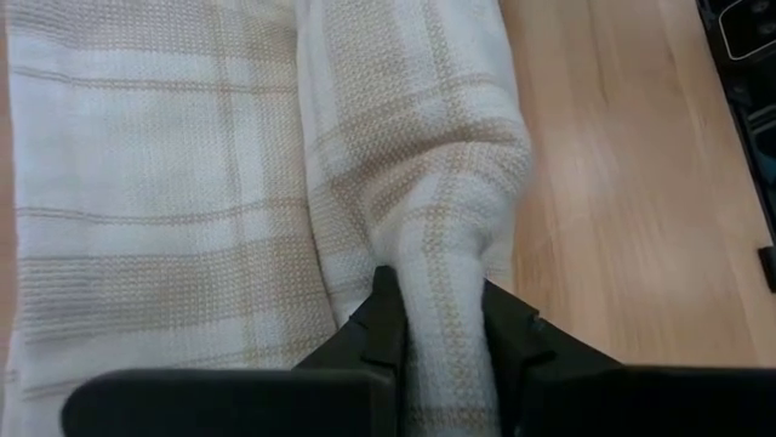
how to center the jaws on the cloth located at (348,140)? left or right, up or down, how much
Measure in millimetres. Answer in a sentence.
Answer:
Relative to where the gripper currently aims, the cloth located at (348,140) lies 22 millimeters left and 40 millimeters up.
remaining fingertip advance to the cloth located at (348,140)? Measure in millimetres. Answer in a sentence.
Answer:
Counting only the direction the gripper points, the cloth located at (348,140) is ahead of the jaw tips by 11 millimeters.
